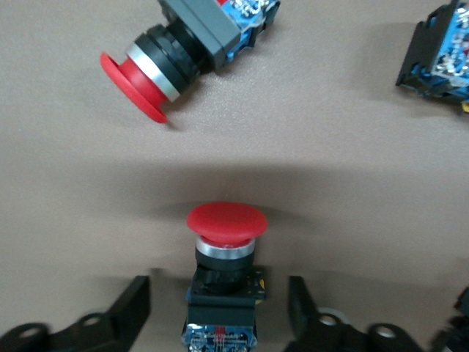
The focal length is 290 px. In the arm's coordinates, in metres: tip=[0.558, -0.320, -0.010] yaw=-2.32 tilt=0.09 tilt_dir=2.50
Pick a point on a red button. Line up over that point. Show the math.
Red button: at (223, 276)
Spot straight below the gripper: (218, 286)
Error right in the image: about 0.005 m
Error up in the image: about 0.022 m
Image right, in the arm's axes = (cos(yaw), sin(yaw)) = (cos(-2.32), sin(-2.32)) = (-0.681, -0.732)
Image up, in the arm's axes = (-sin(yaw), cos(yaw)) = (0.732, -0.681)
Move = error right * image right + error up * image up = 0.005 * (-0.681, -0.732) + 0.022 * (0.732, -0.681) = (0.013, -0.019) m
New position = tip + move = (0.558, -0.320) + (0.013, -0.019) = (0.571, -0.339) m
Distance to move = sqrt(0.013^2 + (-0.019)^2) = 0.023 m
Lined up before the move (within 0.02 m)? 0.023 >= 0.02, so no
